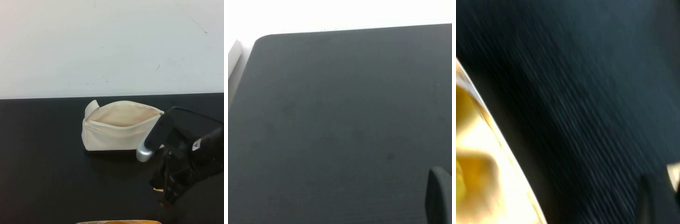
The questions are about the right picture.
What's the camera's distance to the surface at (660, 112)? From the lens, the surface at (660, 112) is about 0.220 m away.
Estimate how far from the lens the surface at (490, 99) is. From where the picture was taken, the surface at (490, 99) is about 0.214 m away.
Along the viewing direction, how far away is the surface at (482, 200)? The range from the camera to the surface at (482, 200) is 0.203 m.
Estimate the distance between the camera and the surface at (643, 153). The camera sees the surface at (643, 153) at a depth of 0.214 m.
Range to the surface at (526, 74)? Measured from the camera, the surface at (526, 74) is 0.218 m away.
